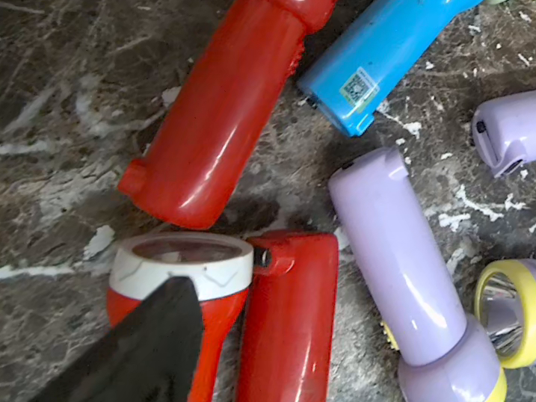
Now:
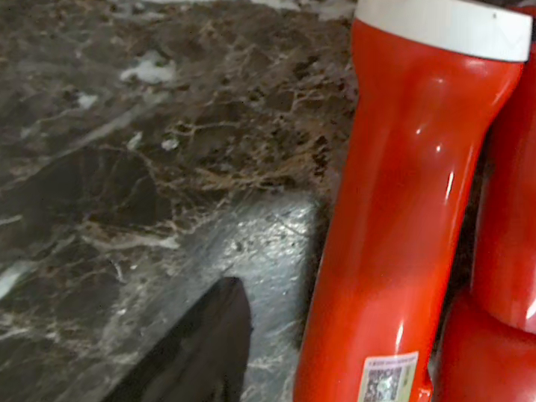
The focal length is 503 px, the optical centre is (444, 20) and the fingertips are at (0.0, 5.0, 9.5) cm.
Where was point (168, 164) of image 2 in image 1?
out of view
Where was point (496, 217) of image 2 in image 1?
out of view
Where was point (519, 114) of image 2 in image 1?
[256, 324]
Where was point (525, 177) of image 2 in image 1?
[258, 376]
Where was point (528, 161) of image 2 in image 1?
[260, 362]
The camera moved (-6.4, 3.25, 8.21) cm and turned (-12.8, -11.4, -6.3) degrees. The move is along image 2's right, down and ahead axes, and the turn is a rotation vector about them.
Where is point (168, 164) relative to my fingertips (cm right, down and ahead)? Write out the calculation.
Same point in image 1: out of view, so can't triangulate
Depth ≈ 14.1 cm
Right of the camera ≈ -7.7 cm
Down from the camera ≈ 3.8 cm
Offset = (right, down, depth) − fingertips = (-7.7, 3.8, 14.1) − (0.0, 5.0, 9.5) = (-7.7, -1.2, 4.6) cm
Would the fingertips close on that exact spot? no
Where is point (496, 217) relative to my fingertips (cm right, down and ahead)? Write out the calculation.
Same point in image 1: out of view, so can't triangulate
Depth ≈ 15.2 cm
Right of the camera ≈ 1.6 cm
Down from the camera ≈ 5.6 cm
Offset = (right, down, depth) − fingertips = (1.6, 5.6, 15.2) − (0.0, 5.0, 9.5) = (1.6, 0.6, 5.7) cm
Would the fingertips close on that exact spot? no
